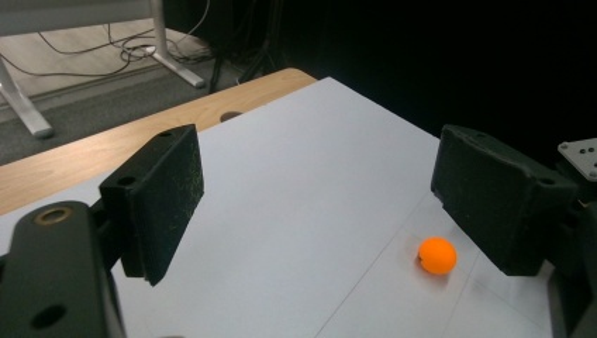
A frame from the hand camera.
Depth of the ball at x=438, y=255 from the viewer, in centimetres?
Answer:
About 32.6 centimetres.
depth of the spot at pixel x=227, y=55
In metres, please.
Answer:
Roughly 1.992 metres.
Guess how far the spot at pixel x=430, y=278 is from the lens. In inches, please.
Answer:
Estimated at 13.5 inches.
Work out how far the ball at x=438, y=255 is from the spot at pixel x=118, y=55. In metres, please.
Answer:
I get 2.167 metres.
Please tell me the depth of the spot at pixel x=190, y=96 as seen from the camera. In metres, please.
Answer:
Close to 1.722 metres.
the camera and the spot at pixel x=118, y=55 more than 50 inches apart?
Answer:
Yep
